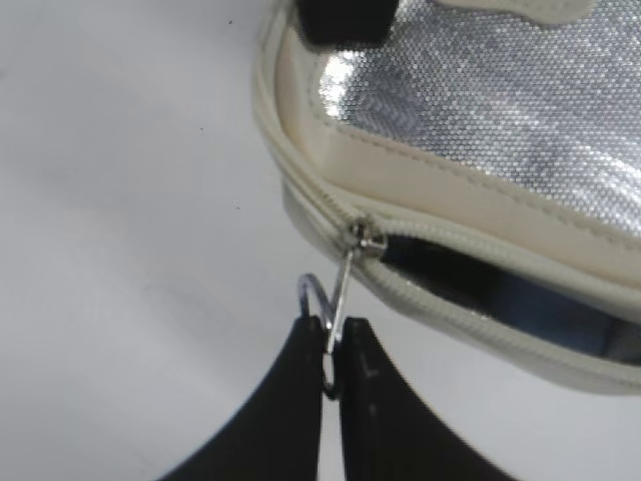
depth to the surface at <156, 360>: 30.3 cm
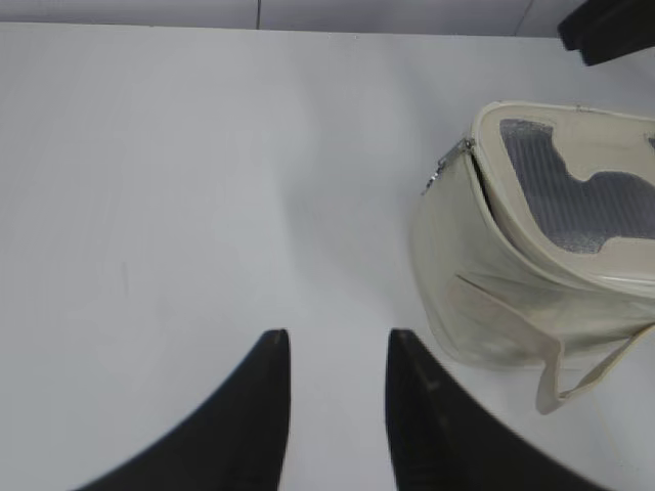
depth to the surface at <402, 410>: 9.9 cm
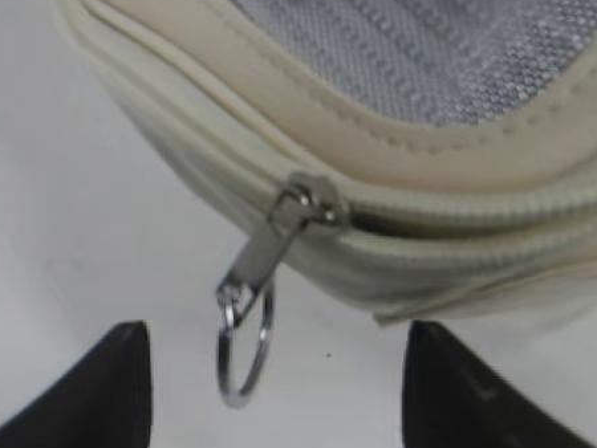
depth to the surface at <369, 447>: 25.3 cm
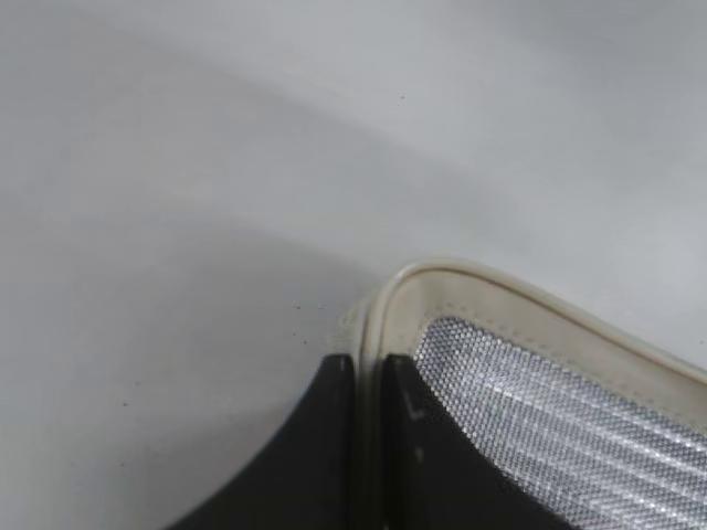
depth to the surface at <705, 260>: 33.0 cm
